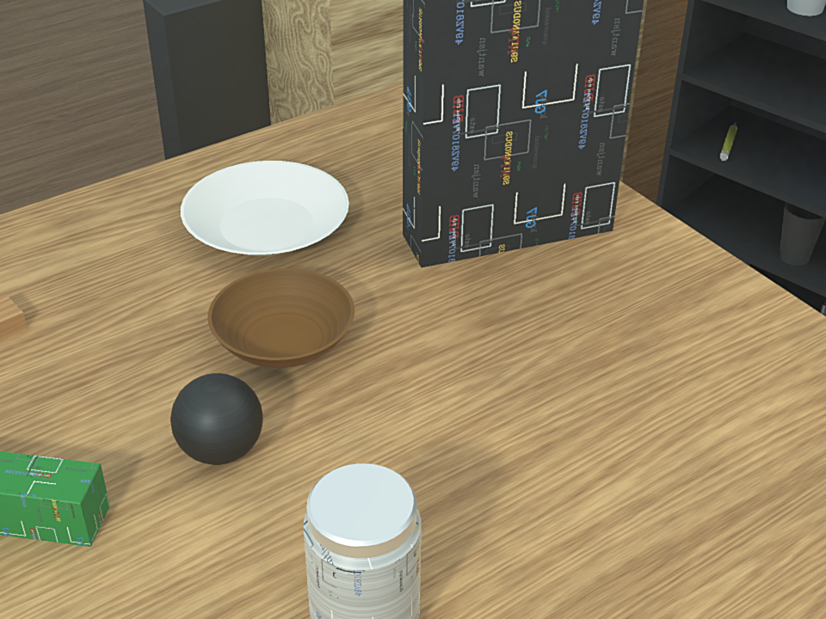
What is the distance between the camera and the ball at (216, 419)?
858 mm

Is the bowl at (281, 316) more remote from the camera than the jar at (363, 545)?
yes

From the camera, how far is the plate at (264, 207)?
1157 mm

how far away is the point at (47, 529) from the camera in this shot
834 mm

